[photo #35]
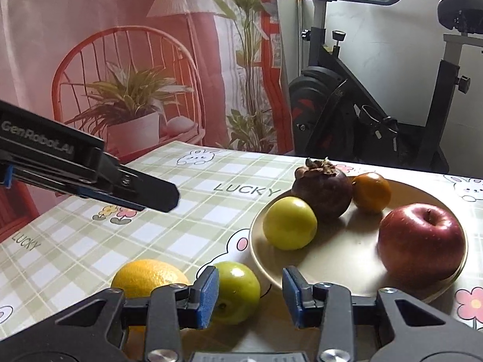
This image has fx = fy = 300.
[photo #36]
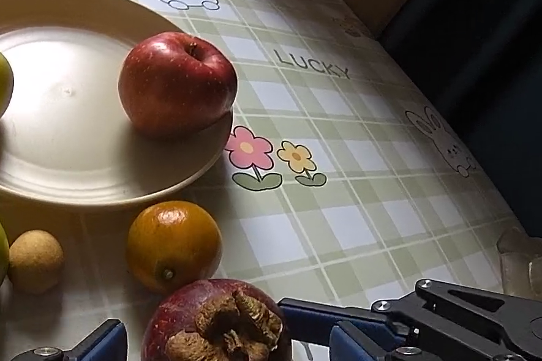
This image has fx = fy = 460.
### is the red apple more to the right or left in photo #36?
Left

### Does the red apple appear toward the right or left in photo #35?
Right

